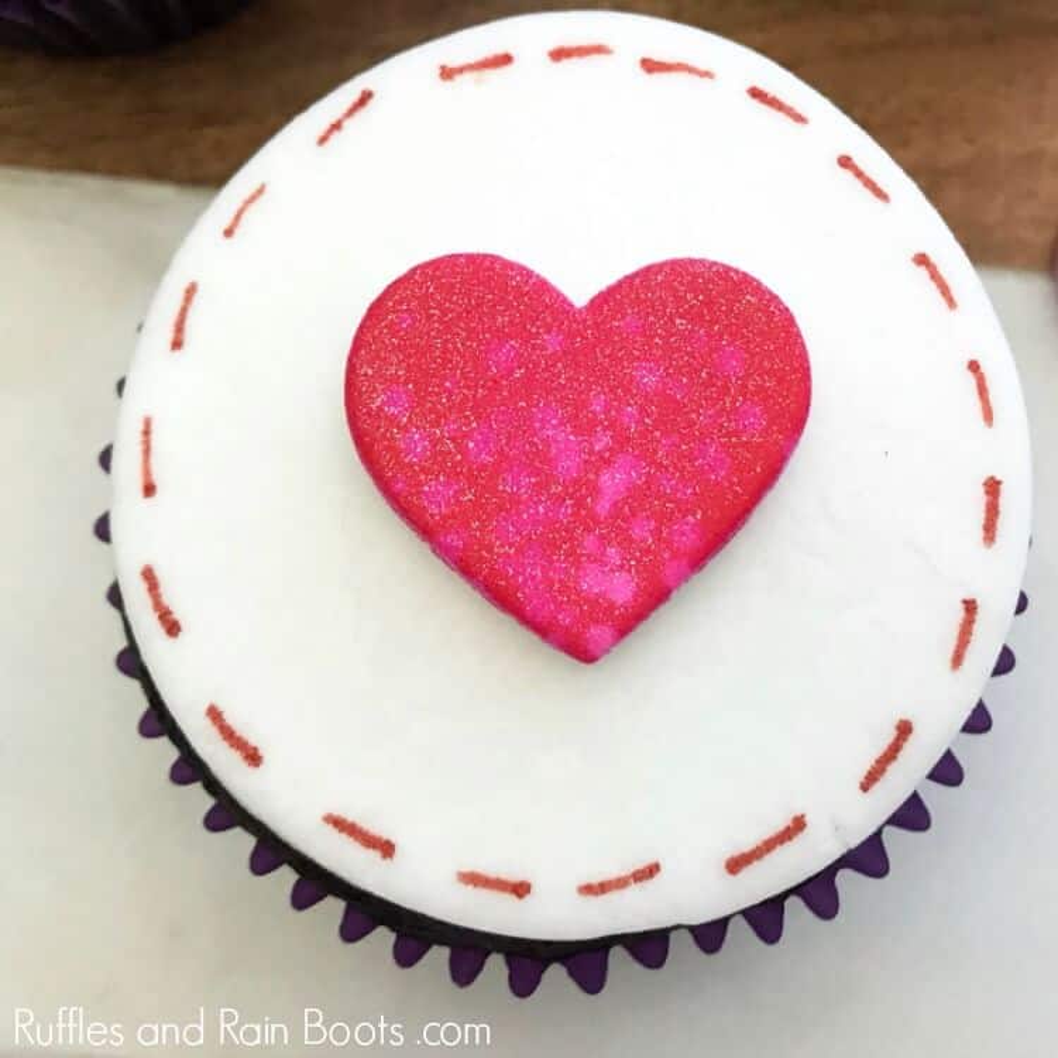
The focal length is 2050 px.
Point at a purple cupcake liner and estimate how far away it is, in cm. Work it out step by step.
Position in the image: (511, 947)
Edges: (172, 777), (878, 876)
Span in pixels = √((878 − 172)² + (876 − 777)²) = 713 px
Physical span ≈ 5.4 cm
Depth = focal length × physical span ÷ span in pixels = 2050 × 5.4 ÷ 713 = 15.5 cm
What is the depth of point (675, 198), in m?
0.159
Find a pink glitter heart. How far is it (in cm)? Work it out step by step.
Position in the image: (574, 428)
Edges: (350, 423), (799, 432)
Span in pixels = √((799 − 350)² + (432 − 423)²) = 449 px
Physical span ≈ 3.3 cm
Depth = focal length × physical span ÷ span in pixels = 2050 × 3.3 ÷ 449 = 15.1 cm
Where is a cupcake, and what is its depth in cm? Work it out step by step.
Position in the image: (566, 500)
Edges: (467, 979), (658, 20)
Span in pixels = √((658 − 467)² + (979 − 20)²) = 978 px
Physical span ≈ 7.3 cm
Depth = focal length × physical span ÷ span in pixels = 2050 × 7.3 ÷ 978 = 15.3 cm
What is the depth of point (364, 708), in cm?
15.0
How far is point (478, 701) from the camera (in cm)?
15.0
